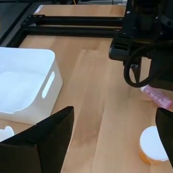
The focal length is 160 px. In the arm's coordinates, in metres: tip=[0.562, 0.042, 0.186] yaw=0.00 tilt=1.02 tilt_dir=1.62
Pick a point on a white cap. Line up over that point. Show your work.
White cap: at (153, 144)
Going straight down, the gripper lands at: (118, 169)
Error right in the image ~ 0.049 m
Error up in the image ~ 0.017 m
Image right, in the arm's axes = (cos(yaw), sin(yaw)) = (cos(0.00), sin(0.00)) = (1.000, 0.000)
Image up, in the arm's axes = (-sin(yaw), cos(yaw)) = (0.000, 1.000)
Move = error right * image right + error up * image up = 0.049 * (1.000, 0.000) + 0.017 * (0.000, 1.000) = (0.049, 0.017) m
Goal = tip + move = (0.562, 0.042) + (0.049, 0.017) = (0.611, 0.059) m
Distance to move = sqrt(0.049**2 + 0.017**2) = 0.052 m
Lined up before the move (within 0.02 m)? 0.052 >= 0.02, so no
